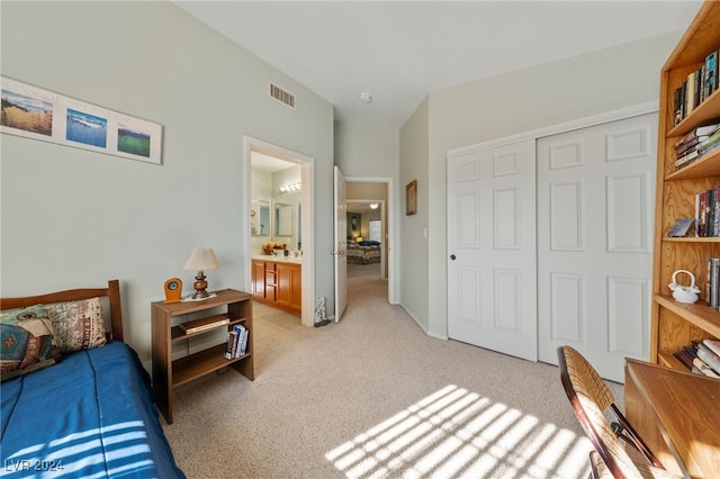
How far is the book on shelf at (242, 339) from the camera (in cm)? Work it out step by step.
Edge pixels: (240, 324), (241, 356)
Physical size ≈ 24.8 cm
Size in the image = √((241 - 240)² + (356 - 324)²) = 32 px
Focal length ≈ 250 px
Distance from the camera = focal length × physical size / size in the image = 250 × 24.8 / 32 = 193.8 cm
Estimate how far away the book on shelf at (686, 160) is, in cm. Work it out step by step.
Edge pixels: (674, 165), (698, 153)
Physical size ≈ 13.8 cm
Size in the image = √((698 - 674)² + (165 - 153)²) = 27 px
Distance from the camera = focal length × physical size / size in the image = 250 × 13.8 / 27 = 127.8 cm
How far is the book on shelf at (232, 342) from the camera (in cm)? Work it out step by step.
Edge pixels: (233, 329), (229, 359)
Physical size ≈ 23.2 cm
Size in the image = √((233 - 229)² + (359 - 329)²) = 30 px
Distance from the camera = focal length × physical size / size in the image = 250 × 23.2 / 30 = 193.3 cm
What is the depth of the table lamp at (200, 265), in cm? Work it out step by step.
Edge pixels: (202, 248), (200, 300)
Physical size ≈ 37.4 cm
Size in the image = √((202 - 200)² + (300 - 248)²) = 52 px
Distance from the camera = focal length × physical size / size in the image = 250 × 37.4 / 52 = 179.8 cm
